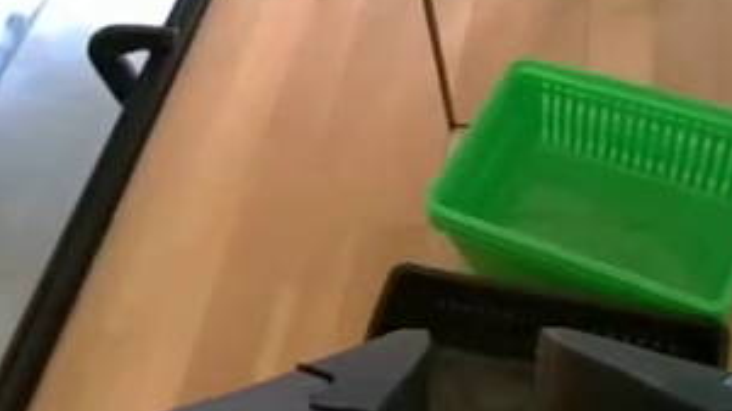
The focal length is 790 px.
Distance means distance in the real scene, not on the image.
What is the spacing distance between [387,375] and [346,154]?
49.7 cm

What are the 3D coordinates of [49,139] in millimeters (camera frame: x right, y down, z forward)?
(-746, -154, 1910)

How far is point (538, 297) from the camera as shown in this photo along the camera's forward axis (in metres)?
0.40

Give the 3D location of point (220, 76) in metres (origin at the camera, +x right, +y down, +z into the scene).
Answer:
(-0.118, -0.105, 0.656)

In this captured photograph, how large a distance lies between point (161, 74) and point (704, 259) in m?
0.45

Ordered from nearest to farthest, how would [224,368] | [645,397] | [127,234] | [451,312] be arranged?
[645,397], [451,312], [224,368], [127,234]

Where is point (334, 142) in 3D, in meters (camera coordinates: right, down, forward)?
(-0.023, -0.046, 0.585)

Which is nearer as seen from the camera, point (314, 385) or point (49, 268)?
point (314, 385)

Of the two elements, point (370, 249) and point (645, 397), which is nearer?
point (645, 397)

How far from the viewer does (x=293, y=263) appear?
0.53 m

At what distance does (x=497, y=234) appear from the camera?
419mm

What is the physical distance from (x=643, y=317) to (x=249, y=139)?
333 millimetres

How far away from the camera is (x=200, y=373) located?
49.4 centimetres

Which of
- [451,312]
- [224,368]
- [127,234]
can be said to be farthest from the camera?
[127,234]

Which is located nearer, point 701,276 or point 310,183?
point 701,276

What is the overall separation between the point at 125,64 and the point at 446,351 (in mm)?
406

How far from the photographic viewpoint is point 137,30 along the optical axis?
2.189 ft

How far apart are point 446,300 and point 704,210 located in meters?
0.17

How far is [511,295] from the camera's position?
0.41m

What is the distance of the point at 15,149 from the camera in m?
1.91

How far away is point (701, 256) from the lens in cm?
44.6

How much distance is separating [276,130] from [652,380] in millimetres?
545

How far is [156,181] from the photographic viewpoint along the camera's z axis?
0.60 metres
